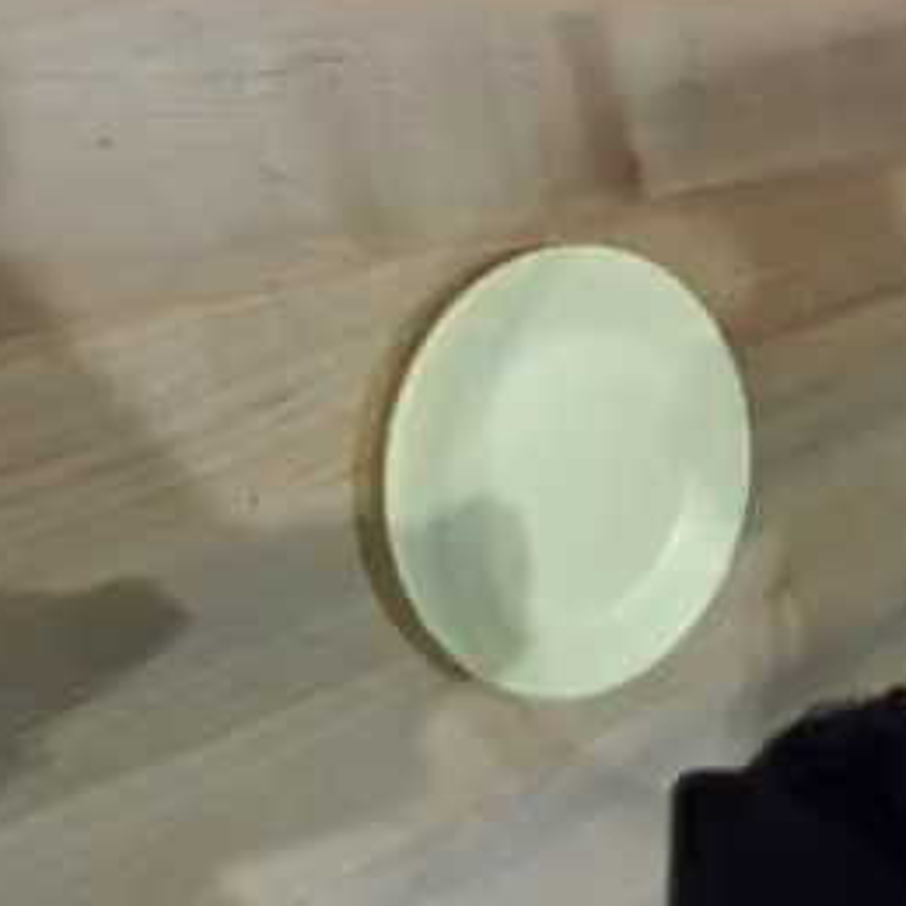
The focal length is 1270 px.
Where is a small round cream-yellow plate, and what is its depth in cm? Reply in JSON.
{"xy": [568, 425], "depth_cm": 32.3}
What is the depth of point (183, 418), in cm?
26.4
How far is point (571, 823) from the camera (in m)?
0.354
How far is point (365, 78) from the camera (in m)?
0.276
